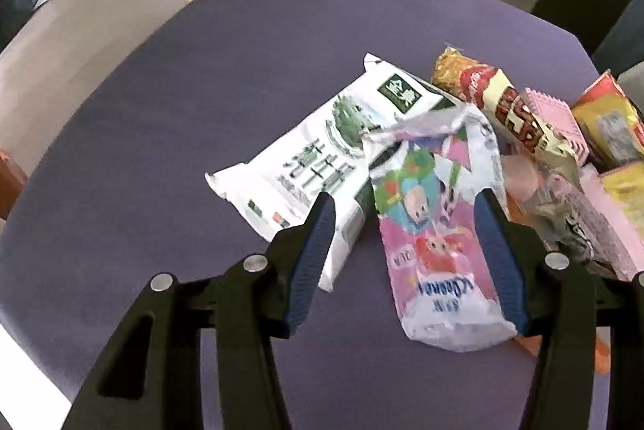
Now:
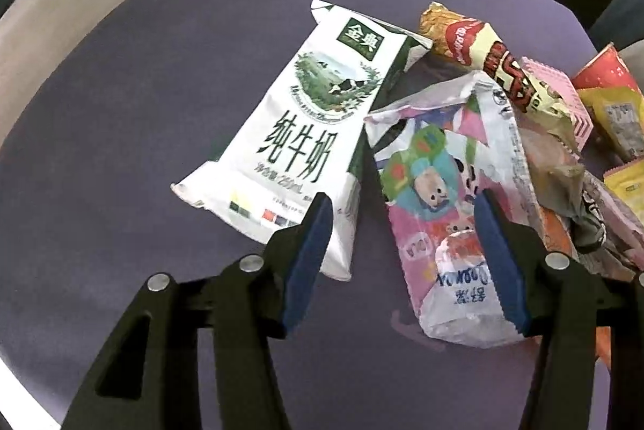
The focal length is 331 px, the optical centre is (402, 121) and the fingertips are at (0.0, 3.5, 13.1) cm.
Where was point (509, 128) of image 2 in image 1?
[491, 157]
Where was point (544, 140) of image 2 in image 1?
[532, 170]
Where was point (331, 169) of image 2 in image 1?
[340, 195]
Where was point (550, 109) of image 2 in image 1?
[556, 150]
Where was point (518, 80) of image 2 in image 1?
[527, 123]
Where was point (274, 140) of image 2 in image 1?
[299, 160]
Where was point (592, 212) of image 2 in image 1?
[577, 232]
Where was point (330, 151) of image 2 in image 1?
[345, 180]
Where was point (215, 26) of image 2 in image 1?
[244, 60]
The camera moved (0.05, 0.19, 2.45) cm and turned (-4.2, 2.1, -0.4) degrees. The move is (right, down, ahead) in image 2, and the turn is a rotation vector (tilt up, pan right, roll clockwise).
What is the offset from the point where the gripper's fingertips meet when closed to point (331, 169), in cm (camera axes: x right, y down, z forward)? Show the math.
Same point in image 1: (340, 195)
Lens distortion: small
With the camera's turn undone = (340, 195) rotated by (4.2, -2.1, 0.4) degrees = (328, 170)
Shift in x = 328 − 331 = -3 px, too small to triangulate
Depth ≈ 13.7 cm
Right of the camera = (x − centre x) × depth ÷ focal length = (331 − 402) × 13.7 ÷ 331 = -2.9 cm
Down from the camera = (y − centre y) × depth ÷ focal length = (169 − 121) × 13.7 ÷ 331 = 2.0 cm
Offset = (right, down, depth) − fingertips = (-2.9, 2.0, 13.7) − (0.0, 3.5, 13.1) = (-2.9, -1.5, 0.6) cm
Between the fingers? maybe
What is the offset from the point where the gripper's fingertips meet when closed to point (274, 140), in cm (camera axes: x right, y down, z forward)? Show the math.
Same point in image 1: (299, 160)
Lens distortion: too large to triangulate
Depth ≈ 13.7 cm
Right of the camera ≈ -5.6 cm
Down from the camera ≈ 0.8 cm
Offset = (right, down, depth) − fingertips = (-5.6, 0.8, 13.7) − (0.0, 3.5, 13.1) = (-5.6, -2.7, 0.6) cm
Between the fingers? no
